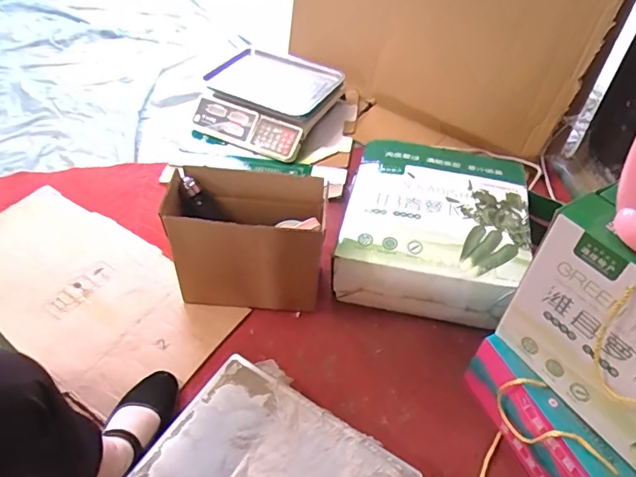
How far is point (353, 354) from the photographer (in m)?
0.867

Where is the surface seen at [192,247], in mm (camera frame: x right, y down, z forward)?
(-215, 15, 820)

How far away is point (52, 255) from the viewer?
1.055 meters

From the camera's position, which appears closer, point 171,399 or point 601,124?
point 171,399

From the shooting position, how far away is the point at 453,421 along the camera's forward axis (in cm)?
80.0

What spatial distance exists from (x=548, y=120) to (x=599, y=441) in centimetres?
72.4

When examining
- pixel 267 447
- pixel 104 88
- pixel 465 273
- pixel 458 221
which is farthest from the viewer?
pixel 104 88

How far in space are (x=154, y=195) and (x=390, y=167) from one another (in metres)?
0.591

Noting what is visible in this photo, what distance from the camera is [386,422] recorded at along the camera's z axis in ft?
2.598

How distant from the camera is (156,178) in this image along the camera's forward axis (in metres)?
1.215

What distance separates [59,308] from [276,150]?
62.2 centimetres

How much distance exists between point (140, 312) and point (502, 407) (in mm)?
673

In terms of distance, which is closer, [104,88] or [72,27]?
[104,88]

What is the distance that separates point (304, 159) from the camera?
4.209 ft

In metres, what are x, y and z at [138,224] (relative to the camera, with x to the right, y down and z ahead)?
(-0.420, -0.032, 1.115)

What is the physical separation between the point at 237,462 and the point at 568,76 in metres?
1.005

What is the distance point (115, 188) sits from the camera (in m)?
1.211

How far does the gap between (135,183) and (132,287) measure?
0.350 meters

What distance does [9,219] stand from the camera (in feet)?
3.600

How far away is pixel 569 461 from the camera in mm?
649

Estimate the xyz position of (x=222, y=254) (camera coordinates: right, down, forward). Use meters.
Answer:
(-0.167, 0.028, 0.831)

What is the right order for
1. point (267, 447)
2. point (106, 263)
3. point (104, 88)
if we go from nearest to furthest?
point (267, 447) < point (106, 263) < point (104, 88)

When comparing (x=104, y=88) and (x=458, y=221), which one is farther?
(x=104, y=88)
